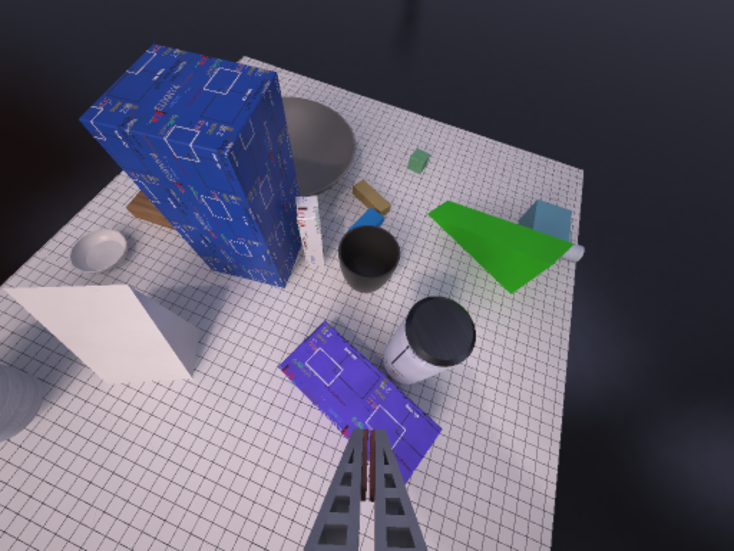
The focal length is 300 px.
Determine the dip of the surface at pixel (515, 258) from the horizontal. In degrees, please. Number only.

89

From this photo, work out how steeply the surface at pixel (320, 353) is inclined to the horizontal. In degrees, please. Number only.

0

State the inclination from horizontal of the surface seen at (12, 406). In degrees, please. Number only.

82

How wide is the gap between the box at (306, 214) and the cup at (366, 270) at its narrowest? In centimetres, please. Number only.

1.9

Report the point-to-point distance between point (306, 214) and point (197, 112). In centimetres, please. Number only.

12.0

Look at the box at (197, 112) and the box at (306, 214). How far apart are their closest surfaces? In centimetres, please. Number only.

0.7

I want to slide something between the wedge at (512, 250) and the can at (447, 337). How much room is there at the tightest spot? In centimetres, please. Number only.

13.6

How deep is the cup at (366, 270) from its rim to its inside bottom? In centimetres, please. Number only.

5.5

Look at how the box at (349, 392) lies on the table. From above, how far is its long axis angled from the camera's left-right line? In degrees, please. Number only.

42

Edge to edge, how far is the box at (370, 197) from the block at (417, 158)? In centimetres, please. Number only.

7.9

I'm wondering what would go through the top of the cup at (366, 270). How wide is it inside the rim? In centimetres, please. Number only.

6.4

